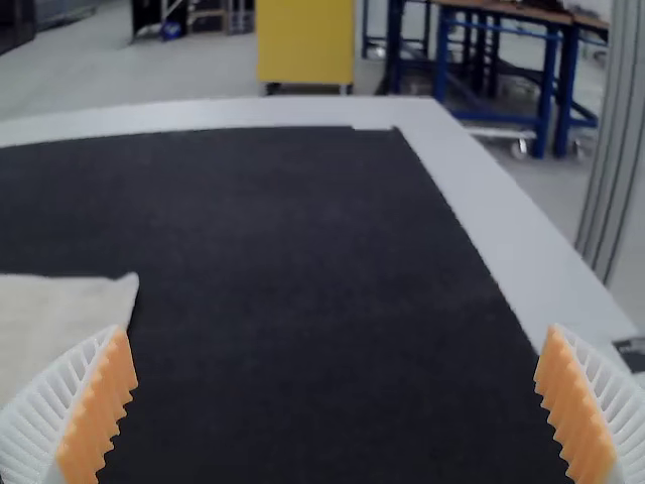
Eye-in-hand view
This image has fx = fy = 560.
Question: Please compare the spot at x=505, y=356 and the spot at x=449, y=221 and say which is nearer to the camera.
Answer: spot at x=505, y=356

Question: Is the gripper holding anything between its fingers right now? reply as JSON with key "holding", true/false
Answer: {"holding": false}

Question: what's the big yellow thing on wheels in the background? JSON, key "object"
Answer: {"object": "yellow cabinet or cart on casters"}

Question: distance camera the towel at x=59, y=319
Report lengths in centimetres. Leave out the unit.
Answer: 42.3

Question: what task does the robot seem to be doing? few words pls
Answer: Probably handling a white cloth

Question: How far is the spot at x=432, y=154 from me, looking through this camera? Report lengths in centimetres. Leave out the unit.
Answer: 82.0

